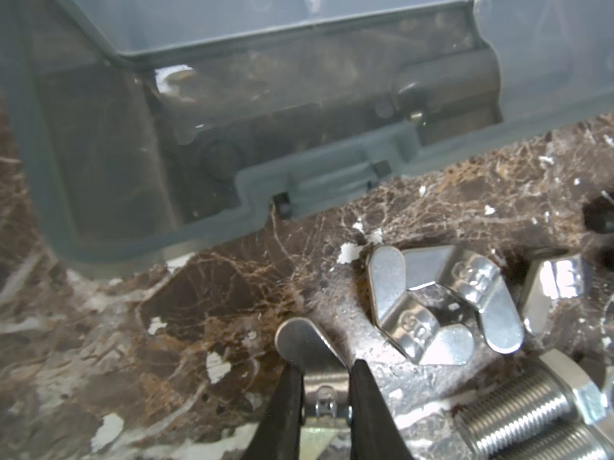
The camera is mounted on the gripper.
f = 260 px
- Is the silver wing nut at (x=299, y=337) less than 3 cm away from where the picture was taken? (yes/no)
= no
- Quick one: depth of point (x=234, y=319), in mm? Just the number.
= 98
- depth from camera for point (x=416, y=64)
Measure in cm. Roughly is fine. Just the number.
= 11
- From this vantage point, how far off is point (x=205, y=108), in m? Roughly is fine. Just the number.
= 0.10
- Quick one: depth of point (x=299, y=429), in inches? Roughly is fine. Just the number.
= 3
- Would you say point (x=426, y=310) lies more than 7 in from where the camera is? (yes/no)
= no
